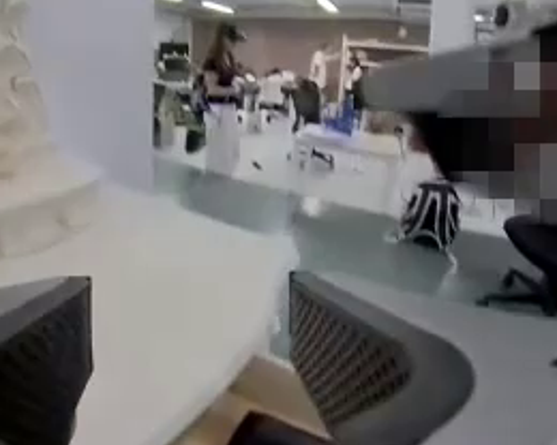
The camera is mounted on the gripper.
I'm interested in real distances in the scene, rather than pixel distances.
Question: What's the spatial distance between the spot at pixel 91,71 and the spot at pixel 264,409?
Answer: 646 mm.

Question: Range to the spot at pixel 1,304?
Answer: 74 mm.

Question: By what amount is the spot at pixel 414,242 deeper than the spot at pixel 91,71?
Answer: 1676 mm.

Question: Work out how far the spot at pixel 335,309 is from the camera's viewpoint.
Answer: 101 mm.

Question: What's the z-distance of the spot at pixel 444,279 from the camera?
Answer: 1878 mm.

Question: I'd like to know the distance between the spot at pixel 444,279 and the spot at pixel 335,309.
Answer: 2022 mm.

